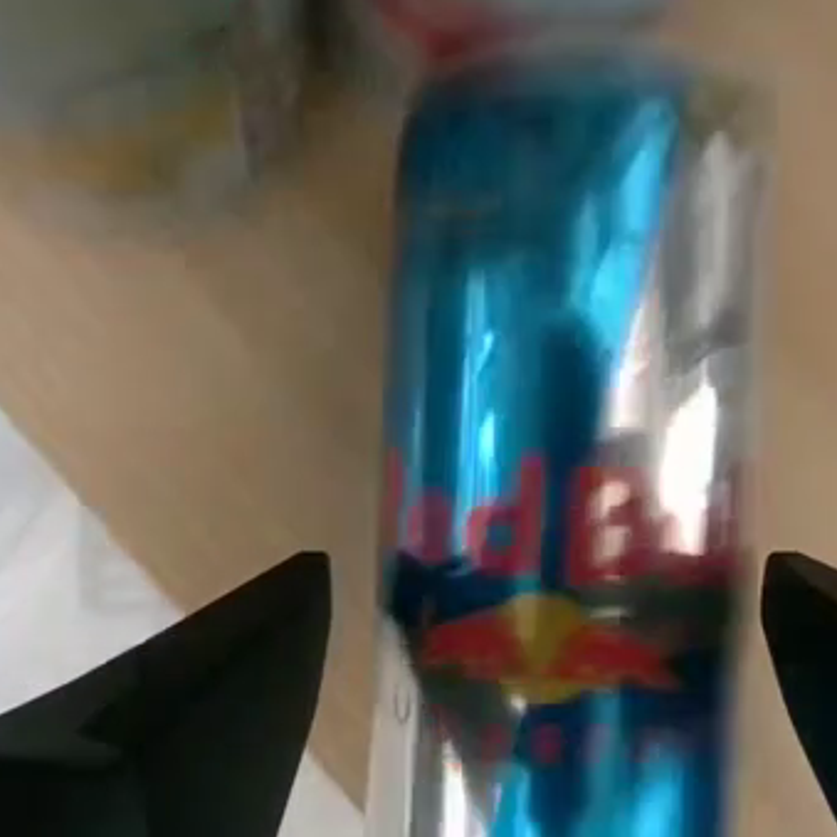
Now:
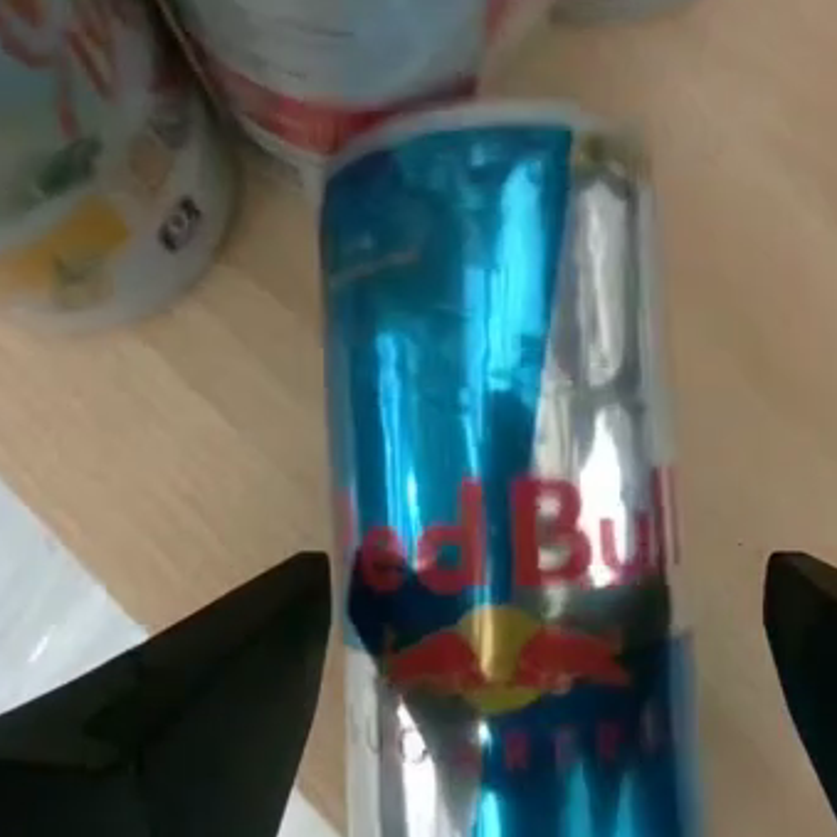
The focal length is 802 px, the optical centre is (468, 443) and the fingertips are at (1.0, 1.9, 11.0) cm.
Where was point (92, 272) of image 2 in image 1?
[174, 170]
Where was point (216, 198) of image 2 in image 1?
[289, 96]
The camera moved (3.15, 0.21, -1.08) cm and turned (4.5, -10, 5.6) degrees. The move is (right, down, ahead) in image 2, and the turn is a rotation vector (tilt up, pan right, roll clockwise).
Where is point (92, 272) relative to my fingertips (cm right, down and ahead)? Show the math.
Same point in image 1: (174, 170)
Lens distortion: small
Without the rotation = (174, 170) rotated by (-4.5, 10, -5.6) degrees = (309, 271)
Disparity in x = 309 - 92 = 217 px
Pixels from centre = 309 - 468 = -159 px
Depth = (focal length · move right - pixels from centre · move ahead) / disparity = (802 · 3.15 - (-159) · (-1.08)) / 217 = (2526.3 - 171.72) / 217 = 2354.58 / 217 = 10.9 cm
Right of the camera = (x - centre x) · depth / focal length = (92 - 468) · 10.9 / 802 = -5.1 cm
Down from the camera = (y - centre y) · depth / focal length = (272 - 443) · 10.9 / 802 = -2.3 cm
From the fingertips = (right, down, depth) - fingertips = (-5.1, -2.3, 10.9) - (1.0, 1.9, 11.0) = (-6.1, -4.2, -0.1) cm
If I closed now, would that point be between the fingertips? no
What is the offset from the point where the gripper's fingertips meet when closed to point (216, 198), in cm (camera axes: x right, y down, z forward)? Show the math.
Same point in image 1: (289, 96)
Lens distortion: small
Without the rotation = (289, 96) rotated by (-4.5, 10, -5.6) degrees = (407, 188)
Disparity in x = 407 - 216 = 191 px
Pixels from centre = 407 - 468 = -61 px
Depth = (focal length · move right - pixels from centre · move ahead) / disparity = (802 · 3.15 - (-61) · (-1.08)) / 191 = (2526.3 - 65.88) / 191 = 2460.42 / 191 = 12.9 cm
Right of the camera = (x - centre x) · depth / focal length = (216 - 468) · 12.9 / 802 = -4.1 cm
Down from the camera = (y - centre y) · depth / focal length = (198 - 443) · 12.9 / 802 = -3.9 cm
From the fingertips = (right, down, depth) - fingertips = (-4.1, -3.9, 12.9) - (1.0, 1.9, 11.0) = (-5.1, -5.8, 1.9) cm
If I closed now, would that point be between the fingertips? no
